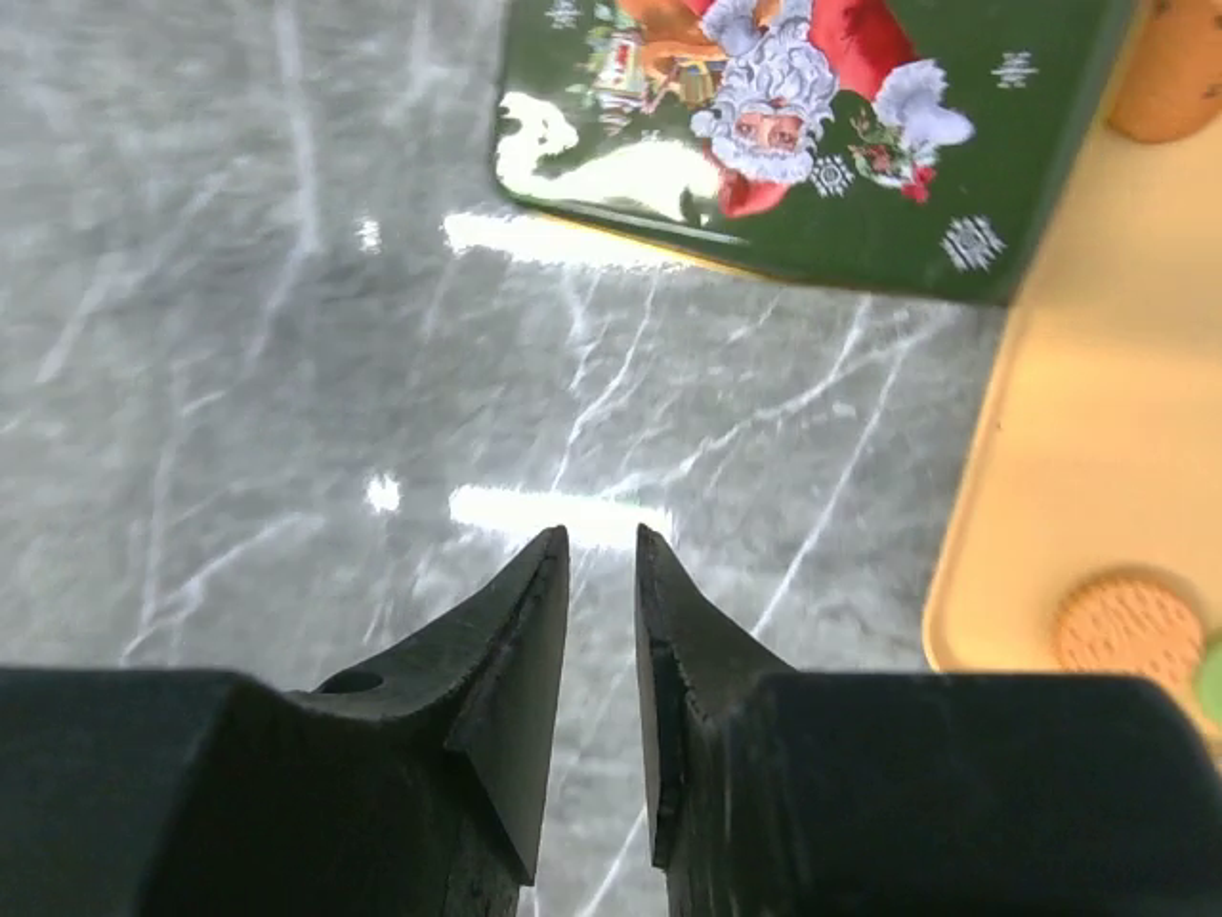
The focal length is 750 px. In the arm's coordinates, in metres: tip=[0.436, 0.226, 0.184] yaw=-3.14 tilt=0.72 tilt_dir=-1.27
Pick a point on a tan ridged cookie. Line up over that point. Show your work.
Tan ridged cookie: at (1121, 625)
Going straight down, the gripper lands at: (718, 426)
Offset right in the picture ≈ 0.150 m
Offset up in the picture ≈ -0.066 m
Picture right, in the arm's axes = (cos(yaw), sin(yaw)) = (cos(-3.14), sin(-3.14)) = (-1.000, -0.002)
Picture up, in the arm's axes = (-sin(yaw), cos(yaw)) = (0.002, -1.000)
Move = offset right × picture right + offset up × picture up = 0.150 × (-1.000, -0.002) + (-0.066) × (0.002, -1.000) = (-0.150, 0.066) m
Goal = tip + move = (0.436, 0.226) + (-0.150, 0.066) = (0.286, 0.292) m
Distance to move = √((-0.150)² + 0.066²) = 0.164 m
Lined up already (within 0.02 m)? 0.164 ≥ 0.02, so no
